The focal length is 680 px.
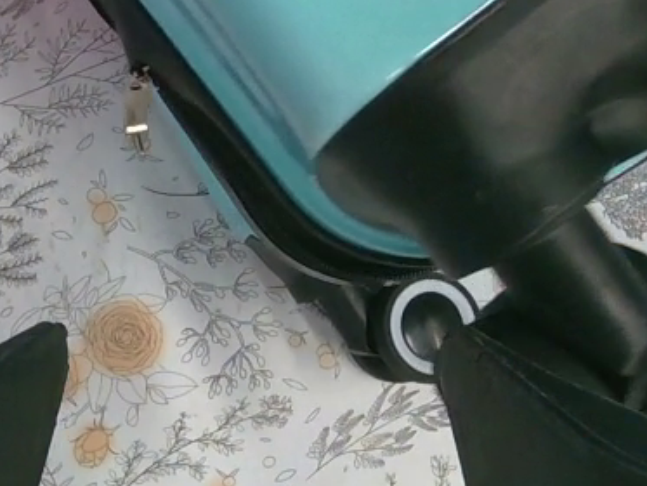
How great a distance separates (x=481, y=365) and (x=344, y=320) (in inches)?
7.89

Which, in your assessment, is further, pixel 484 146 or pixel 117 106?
pixel 117 106

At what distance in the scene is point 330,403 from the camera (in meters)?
0.361

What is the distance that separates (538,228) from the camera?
0.503 feet

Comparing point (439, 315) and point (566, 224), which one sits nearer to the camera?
point (566, 224)

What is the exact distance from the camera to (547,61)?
0.147 m

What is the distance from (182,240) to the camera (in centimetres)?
35.3

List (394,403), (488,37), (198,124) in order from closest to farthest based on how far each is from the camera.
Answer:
(488,37), (198,124), (394,403)

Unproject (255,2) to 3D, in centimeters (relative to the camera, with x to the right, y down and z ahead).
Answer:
(-1.6, -5.5, 15.4)

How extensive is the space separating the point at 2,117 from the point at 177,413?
17.9cm

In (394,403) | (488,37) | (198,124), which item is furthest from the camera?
(394,403)

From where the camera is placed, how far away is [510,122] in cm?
14.8

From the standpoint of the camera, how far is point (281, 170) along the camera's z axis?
213mm

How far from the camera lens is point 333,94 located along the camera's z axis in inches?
5.99

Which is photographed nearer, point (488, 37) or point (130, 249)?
point (488, 37)

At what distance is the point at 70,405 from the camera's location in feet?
1.074

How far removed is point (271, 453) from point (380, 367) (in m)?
0.073

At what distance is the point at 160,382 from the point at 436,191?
0.754 feet

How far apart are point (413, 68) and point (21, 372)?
100 millimetres

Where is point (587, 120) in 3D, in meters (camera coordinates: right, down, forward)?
(0.057, -0.027, 0.152)

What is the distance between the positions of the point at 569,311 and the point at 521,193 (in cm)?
3.4

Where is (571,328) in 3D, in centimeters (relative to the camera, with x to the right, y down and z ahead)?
(5.9, 2.1, 16.6)

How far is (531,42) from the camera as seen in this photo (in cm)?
14.6
